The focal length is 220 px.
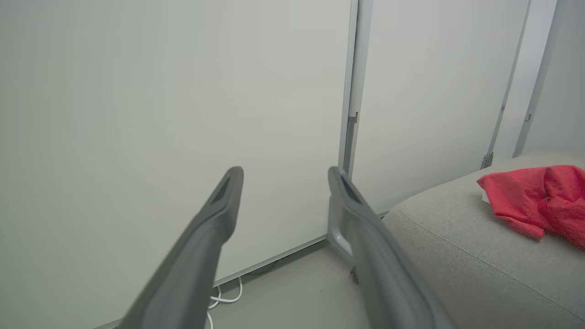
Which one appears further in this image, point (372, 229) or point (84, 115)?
point (84, 115)

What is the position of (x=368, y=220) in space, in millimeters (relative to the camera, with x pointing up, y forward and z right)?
(-20, 72, 24)

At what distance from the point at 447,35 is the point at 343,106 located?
533 millimetres

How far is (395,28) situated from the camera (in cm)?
66.7

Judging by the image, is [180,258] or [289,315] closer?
[180,258]

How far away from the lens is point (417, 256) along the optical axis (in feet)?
1.360

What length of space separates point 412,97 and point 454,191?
41.4 cm

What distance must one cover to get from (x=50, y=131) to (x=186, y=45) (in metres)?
0.276

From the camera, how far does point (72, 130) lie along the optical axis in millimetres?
370

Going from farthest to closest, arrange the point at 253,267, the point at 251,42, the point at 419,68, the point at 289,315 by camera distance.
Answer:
the point at 419,68 > the point at 253,267 > the point at 289,315 > the point at 251,42

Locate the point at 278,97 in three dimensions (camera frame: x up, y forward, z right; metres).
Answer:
(0.148, 0.547, -0.036)

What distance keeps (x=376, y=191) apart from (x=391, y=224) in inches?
15.63

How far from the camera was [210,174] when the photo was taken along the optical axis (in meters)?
0.518

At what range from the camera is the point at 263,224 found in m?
0.638

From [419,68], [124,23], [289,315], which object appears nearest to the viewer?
[124,23]

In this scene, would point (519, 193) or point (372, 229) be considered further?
point (519, 193)

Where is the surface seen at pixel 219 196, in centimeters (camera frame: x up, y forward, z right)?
(-1.6, 8.9, -2.9)

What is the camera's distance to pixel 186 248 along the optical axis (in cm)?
6.5

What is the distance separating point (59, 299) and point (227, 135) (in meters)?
0.491

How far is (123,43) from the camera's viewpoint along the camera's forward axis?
1.224 feet

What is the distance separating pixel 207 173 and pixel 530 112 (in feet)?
5.063

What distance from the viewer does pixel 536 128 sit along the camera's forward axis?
3.486ft

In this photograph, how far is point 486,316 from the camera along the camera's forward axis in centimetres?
31.3
